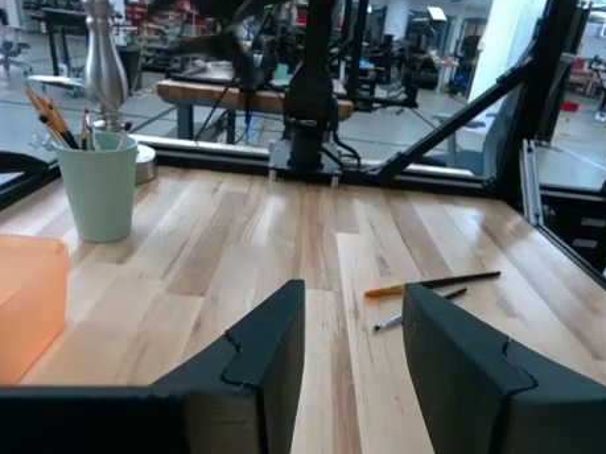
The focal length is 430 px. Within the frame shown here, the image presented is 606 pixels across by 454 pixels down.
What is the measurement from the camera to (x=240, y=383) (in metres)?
0.060

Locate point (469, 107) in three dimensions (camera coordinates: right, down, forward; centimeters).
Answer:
(28.1, -20.1, 71.3)

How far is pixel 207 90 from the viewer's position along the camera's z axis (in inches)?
74.21

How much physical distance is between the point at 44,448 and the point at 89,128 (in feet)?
1.601

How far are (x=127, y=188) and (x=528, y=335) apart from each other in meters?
0.444

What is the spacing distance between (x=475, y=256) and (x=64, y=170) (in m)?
0.487

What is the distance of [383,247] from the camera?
0.544 m

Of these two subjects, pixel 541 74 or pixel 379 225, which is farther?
pixel 541 74

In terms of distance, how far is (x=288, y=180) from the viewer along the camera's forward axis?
756mm

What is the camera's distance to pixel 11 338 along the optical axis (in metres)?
0.280

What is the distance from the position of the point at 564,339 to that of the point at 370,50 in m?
2.079

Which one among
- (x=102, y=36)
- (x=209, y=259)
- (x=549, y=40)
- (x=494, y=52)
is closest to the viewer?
(x=209, y=259)

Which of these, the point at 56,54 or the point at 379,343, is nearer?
the point at 379,343

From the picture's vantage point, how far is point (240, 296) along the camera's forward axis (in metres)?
0.418

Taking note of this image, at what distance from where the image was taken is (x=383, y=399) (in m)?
0.310

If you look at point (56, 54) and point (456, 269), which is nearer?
point (456, 269)

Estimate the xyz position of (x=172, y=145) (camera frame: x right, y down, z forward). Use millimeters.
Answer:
(-244, -152, 816)

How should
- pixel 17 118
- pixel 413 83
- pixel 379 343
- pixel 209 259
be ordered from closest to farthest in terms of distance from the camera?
pixel 379 343 < pixel 209 259 < pixel 413 83 < pixel 17 118

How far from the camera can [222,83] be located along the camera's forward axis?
1.999 metres

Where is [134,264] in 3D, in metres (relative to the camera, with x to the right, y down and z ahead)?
(-0.176, 0.040, 0.453)

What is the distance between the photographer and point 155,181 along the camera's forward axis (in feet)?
2.280

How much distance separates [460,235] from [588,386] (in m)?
0.575

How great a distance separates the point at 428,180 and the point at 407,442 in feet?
1.868
